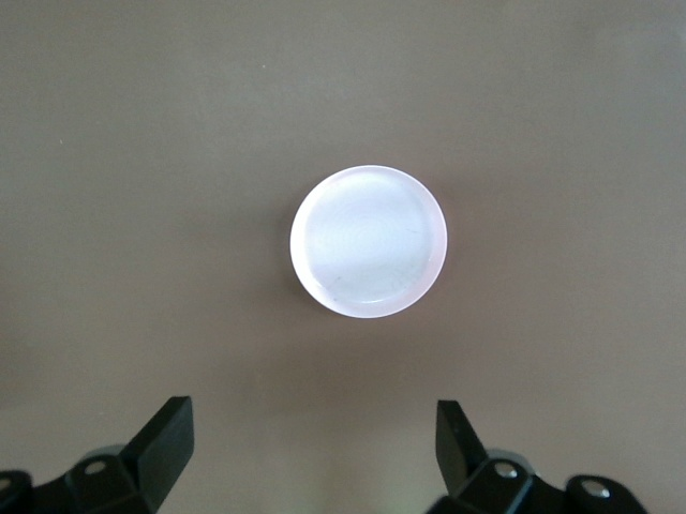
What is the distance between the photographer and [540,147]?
486 millimetres

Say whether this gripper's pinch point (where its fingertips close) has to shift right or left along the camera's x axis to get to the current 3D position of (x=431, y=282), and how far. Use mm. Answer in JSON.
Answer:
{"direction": "right", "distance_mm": 115}

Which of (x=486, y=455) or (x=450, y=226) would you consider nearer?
(x=486, y=455)

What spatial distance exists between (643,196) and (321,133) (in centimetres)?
40.4

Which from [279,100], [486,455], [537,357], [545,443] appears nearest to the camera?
[486,455]

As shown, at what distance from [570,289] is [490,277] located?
0.111 meters

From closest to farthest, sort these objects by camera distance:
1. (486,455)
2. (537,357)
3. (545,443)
(486,455) < (537,357) < (545,443)

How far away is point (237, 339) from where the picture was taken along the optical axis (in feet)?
1.743

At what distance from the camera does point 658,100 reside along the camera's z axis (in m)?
0.479

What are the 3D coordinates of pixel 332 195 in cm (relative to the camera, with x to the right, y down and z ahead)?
(-1.5, -7.4, 48.5)

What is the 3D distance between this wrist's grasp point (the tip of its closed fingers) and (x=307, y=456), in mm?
477

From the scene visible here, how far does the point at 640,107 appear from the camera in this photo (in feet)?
1.575

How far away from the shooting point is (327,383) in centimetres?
55.5

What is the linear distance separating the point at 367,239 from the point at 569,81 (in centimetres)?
29.2

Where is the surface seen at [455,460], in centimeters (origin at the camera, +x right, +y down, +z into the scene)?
(3.3, 6.1, 12.5)

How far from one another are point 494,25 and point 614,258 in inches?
12.77

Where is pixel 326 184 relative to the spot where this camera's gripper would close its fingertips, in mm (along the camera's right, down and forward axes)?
(-11, -144, 307)

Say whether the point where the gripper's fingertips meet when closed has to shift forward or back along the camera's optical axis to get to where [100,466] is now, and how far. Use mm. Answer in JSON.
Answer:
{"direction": "back", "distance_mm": 58}

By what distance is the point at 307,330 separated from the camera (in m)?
0.533

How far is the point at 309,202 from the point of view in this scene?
1.561ft

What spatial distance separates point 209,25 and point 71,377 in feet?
1.522

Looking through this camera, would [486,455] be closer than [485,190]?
Yes

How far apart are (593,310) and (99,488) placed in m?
0.594

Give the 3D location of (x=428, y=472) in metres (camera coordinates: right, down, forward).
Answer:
(0.121, 0.313, 0.603)

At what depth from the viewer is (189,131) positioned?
1.511 feet

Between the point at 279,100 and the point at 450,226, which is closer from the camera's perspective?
the point at 279,100

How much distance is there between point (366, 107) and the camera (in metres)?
0.464
